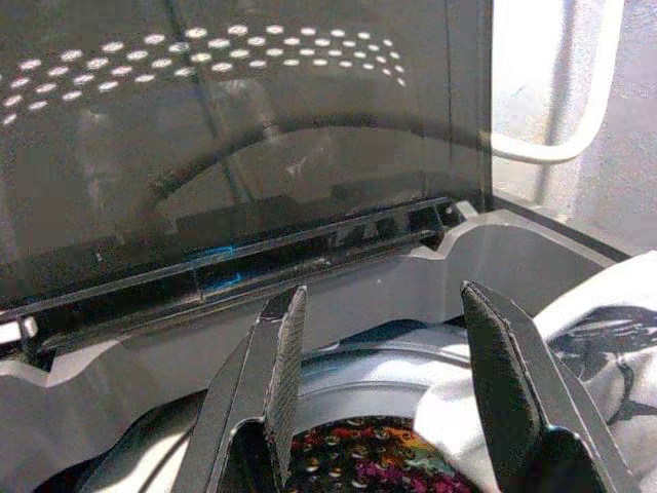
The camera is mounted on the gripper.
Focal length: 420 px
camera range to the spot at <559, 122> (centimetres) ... 59.4
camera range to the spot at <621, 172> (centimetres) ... 61.5
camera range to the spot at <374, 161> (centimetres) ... 34.1
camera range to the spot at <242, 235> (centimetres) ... 31.9
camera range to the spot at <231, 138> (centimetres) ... 28.3
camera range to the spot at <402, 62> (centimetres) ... 30.9
